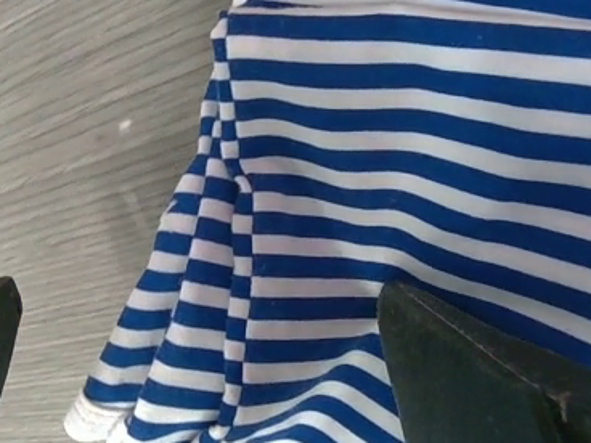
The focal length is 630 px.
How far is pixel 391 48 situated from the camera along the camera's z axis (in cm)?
13.3

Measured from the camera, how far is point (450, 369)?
11.2cm

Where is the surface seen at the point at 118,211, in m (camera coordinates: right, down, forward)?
(-0.052, -0.003, 0.180)

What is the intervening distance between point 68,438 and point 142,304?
0.087m

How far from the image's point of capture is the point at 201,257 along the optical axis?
14.9 centimetres

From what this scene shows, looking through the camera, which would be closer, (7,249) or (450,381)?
(450,381)

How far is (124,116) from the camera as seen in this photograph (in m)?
0.171

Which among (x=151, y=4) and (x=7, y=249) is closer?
(x=151, y=4)

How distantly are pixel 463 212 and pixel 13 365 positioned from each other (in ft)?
0.525

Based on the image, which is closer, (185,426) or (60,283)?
(185,426)

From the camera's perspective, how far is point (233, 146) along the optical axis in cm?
14.5

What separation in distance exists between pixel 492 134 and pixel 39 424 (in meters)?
0.177

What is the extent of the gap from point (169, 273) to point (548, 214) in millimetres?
84

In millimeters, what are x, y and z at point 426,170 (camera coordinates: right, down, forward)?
(26, -10, 135)

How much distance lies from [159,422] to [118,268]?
53 millimetres

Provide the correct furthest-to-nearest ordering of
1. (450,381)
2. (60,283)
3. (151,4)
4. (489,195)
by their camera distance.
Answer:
(60,283)
(151,4)
(489,195)
(450,381)

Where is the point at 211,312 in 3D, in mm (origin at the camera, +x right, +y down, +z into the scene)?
(-20, 22, 149)

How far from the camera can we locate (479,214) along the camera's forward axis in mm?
134

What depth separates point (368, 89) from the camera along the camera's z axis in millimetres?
135

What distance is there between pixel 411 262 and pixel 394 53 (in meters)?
0.044

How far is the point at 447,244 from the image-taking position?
137 mm

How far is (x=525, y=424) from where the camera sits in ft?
0.288

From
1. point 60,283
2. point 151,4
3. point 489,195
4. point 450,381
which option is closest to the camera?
point 450,381
